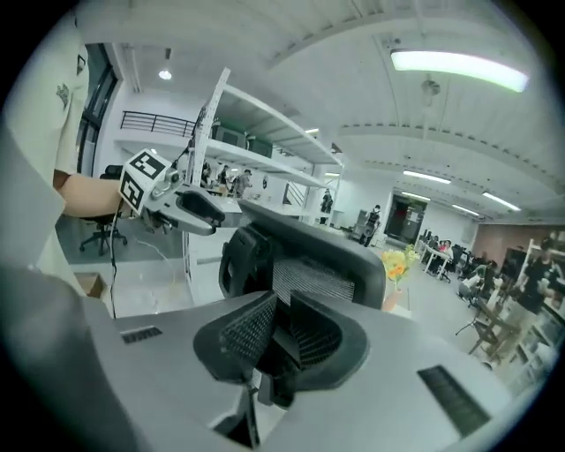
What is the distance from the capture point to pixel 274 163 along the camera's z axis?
1.12 m

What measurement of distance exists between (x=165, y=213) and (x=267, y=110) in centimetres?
117.5

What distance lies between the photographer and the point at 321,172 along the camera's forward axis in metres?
2.36

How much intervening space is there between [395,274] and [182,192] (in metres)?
0.77

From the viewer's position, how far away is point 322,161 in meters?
2.02

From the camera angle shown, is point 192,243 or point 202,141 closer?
point 202,141

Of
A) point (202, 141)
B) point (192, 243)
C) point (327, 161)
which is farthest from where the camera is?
point (327, 161)

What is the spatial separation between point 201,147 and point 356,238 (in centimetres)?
579.0

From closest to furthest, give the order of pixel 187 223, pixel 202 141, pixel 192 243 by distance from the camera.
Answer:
pixel 187 223, pixel 202 141, pixel 192 243

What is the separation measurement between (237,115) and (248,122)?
157mm

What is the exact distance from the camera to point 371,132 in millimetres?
2005

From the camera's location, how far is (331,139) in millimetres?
2300

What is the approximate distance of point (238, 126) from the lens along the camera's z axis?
91.5cm

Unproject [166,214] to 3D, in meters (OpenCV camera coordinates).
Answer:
(-0.190, -0.019, 0.175)

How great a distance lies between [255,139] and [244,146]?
0.393 feet

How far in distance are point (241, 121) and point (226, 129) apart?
1.528 ft

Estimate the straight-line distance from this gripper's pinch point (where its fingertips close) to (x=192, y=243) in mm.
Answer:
972

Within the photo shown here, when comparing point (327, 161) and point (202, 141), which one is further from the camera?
point (327, 161)

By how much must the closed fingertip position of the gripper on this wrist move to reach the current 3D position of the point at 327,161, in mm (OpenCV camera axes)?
(699, -1091, 1833)

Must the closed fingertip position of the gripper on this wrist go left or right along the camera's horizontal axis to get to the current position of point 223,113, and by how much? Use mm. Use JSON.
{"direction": "left", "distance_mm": 569}

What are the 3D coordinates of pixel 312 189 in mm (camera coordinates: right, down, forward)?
(528, -708, 2460)

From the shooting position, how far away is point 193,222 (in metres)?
0.20

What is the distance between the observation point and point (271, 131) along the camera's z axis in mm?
1335

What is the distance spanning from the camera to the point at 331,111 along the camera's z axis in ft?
6.49

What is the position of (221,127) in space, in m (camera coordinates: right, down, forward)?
(-0.471, -0.741, 0.811)
